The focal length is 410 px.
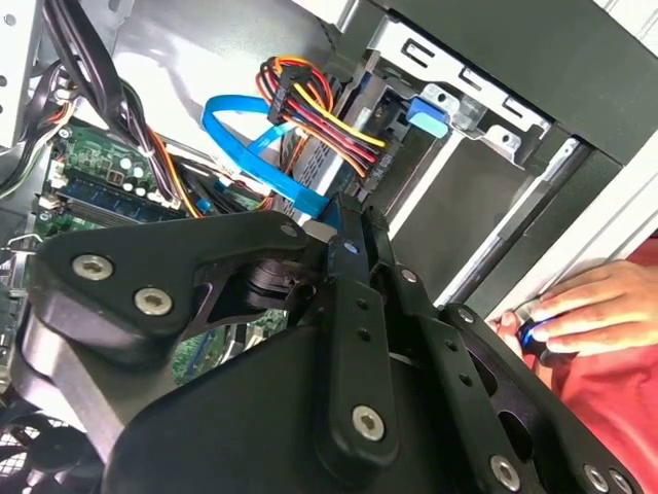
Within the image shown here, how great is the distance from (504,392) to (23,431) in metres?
0.390

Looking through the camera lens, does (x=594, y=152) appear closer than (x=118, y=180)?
Yes

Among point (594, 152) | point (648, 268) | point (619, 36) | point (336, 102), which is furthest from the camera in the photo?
point (648, 268)

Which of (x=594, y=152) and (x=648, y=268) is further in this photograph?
(x=648, y=268)

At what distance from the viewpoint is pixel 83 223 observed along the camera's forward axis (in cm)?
32.2

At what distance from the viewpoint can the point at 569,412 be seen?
97mm

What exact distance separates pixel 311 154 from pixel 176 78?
0.136m

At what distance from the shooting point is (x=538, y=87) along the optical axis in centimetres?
14.9

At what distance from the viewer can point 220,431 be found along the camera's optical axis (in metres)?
0.061

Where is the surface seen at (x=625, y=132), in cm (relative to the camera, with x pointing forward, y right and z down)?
(16.3, 12.1, -4.5)

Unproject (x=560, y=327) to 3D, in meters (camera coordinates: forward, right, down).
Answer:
(0.415, 0.240, 0.086)

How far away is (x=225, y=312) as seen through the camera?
0.108 m

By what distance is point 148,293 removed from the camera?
0.073 meters

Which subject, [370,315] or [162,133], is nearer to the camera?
[370,315]

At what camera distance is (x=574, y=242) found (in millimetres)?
422

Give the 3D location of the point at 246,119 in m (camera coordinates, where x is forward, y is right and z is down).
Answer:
(0.312, -0.062, -0.095)

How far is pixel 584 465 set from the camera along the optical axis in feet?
0.268

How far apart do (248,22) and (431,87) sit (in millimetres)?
178

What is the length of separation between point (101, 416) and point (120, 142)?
0.277 metres

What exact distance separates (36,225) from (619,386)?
0.731 m

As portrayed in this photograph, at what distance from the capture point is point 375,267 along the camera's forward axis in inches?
5.33

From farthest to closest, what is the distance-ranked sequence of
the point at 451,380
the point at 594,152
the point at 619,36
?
1. the point at 594,152
2. the point at 619,36
3. the point at 451,380

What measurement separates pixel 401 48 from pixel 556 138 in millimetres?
77
